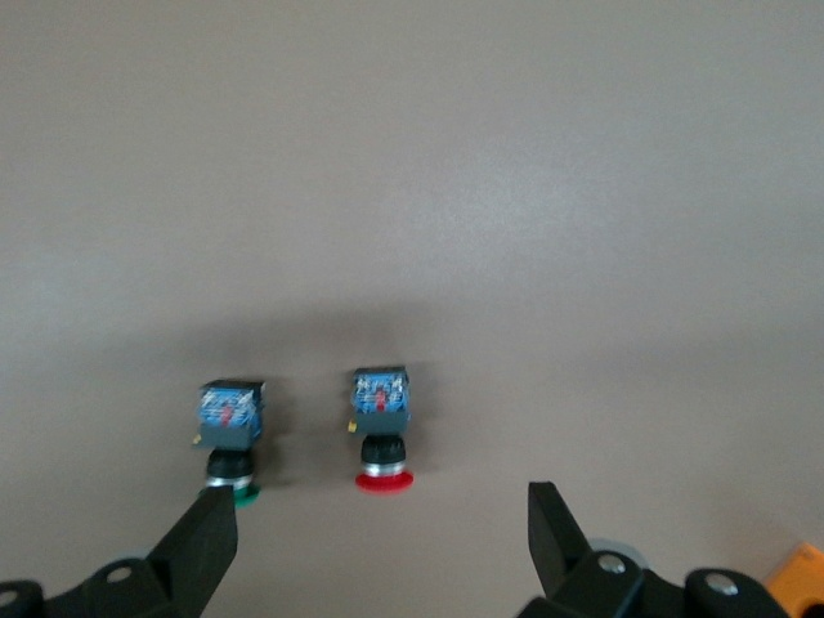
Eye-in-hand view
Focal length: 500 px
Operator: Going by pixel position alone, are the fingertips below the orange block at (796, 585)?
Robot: No.
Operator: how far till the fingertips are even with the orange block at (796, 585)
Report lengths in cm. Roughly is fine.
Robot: Along where the gripper points, the separation between its tips and the orange block at (796, 585) is 15 cm.
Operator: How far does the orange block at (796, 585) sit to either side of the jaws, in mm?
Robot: Lining my fingers up with the orange block at (796, 585) takes a sideways move of 268 mm right.
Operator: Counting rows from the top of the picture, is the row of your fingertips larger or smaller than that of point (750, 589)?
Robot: The row number is smaller for the fingertips.
